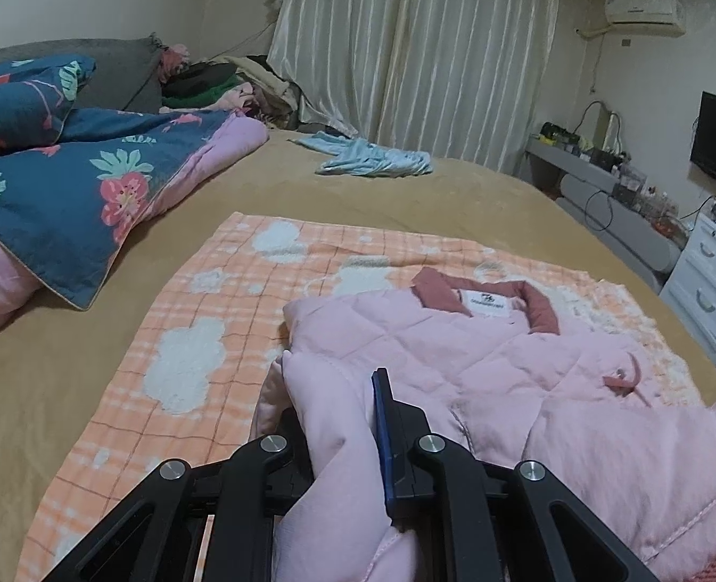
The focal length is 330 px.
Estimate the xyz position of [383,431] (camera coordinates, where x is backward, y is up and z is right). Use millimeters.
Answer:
(-87, -40, 7)

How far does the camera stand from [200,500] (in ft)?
0.20

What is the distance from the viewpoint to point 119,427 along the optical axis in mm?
238

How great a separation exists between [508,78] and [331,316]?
2852 mm

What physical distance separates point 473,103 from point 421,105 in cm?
44.2

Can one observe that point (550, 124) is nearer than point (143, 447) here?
No

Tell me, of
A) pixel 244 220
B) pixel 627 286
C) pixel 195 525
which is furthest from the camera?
pixel 627 286

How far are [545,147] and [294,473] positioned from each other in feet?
9.71

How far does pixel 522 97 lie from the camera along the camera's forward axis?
219.5 centimetres

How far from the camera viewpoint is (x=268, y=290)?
45.4cm

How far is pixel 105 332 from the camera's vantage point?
0.34 m

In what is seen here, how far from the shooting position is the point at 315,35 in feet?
6.41

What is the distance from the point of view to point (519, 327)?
1.468 feet

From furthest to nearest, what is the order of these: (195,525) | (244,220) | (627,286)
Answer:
(627,286) → (244,220) → (195,525)

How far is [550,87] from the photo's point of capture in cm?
216.6

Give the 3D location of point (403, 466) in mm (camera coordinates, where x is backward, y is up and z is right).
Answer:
(-74, -44, 12)

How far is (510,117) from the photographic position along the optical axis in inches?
91.39

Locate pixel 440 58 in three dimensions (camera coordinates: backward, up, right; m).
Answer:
(-2.077, 1.852, 0.665)

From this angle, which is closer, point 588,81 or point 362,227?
point 362,227

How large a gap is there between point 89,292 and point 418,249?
58.1cm

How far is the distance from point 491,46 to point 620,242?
6.038ft

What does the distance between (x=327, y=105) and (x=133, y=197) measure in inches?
89.42
